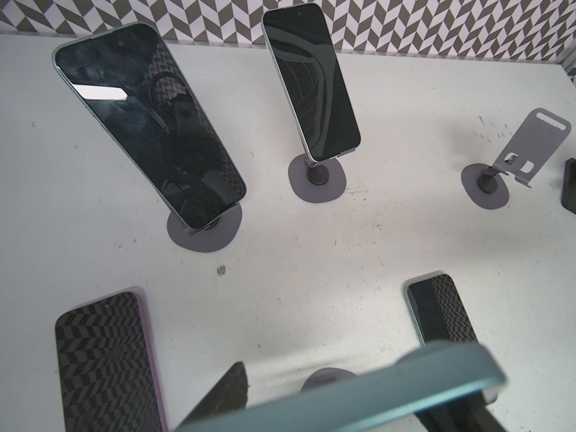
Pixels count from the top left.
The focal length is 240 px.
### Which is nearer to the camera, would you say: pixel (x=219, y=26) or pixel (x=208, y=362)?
Pixel (x=208, y=362)

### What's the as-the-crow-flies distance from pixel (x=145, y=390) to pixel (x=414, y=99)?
56.0 cm

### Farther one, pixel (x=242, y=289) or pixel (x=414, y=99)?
Pixel (x=414, y=99)

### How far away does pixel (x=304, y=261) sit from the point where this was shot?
30.8 cm

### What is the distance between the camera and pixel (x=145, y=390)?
24.7 cm

